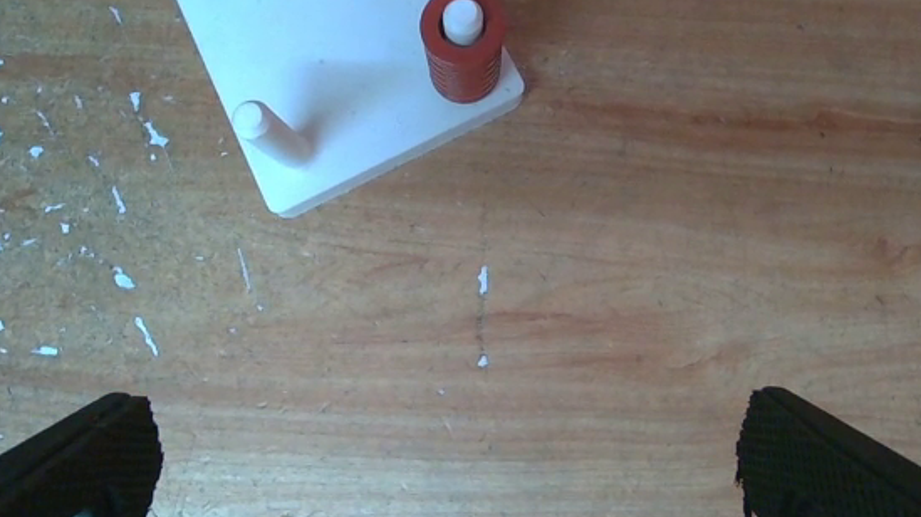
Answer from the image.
Identify whether the white peg board @ <314, 15> is left or right of the gripper in the image.
=> Left.
How far away along the pointing direction is the white peg board @ <314, 15> from the gripper fingertips? Give it in cm.
=> Approx. 21.9 cm.
how about the white peg board @ <314, 15>, up or down from the tool axis in the gripper cam?
=> Up.
